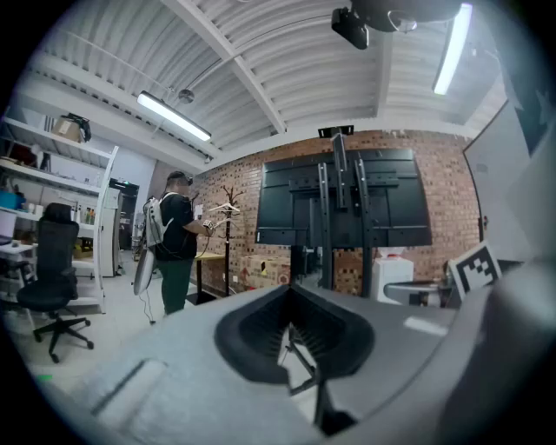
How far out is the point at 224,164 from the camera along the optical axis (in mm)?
2200

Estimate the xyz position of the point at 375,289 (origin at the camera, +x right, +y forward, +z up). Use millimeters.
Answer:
(752, 863, -557)

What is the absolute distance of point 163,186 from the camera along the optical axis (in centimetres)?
274.8

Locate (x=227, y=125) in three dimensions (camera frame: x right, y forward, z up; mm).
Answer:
(-906, 1747, 1558)

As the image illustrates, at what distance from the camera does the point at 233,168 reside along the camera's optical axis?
2.081 meters

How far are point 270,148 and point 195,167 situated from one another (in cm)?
167.6

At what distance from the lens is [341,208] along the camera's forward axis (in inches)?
26.14

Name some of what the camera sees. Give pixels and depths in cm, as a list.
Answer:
- stand (340, 201): 66.9 cm

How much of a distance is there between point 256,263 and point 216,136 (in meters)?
2.282

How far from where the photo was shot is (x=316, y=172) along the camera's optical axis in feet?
2.531

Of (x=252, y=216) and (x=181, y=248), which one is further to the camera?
(x=252, y=216)

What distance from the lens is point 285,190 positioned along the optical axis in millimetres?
887

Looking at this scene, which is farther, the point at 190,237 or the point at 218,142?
the point at 218,142

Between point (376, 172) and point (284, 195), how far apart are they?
0.586 metres

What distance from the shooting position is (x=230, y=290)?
5.799ft

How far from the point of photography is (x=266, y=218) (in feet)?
2.973

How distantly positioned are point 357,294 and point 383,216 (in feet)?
3.146
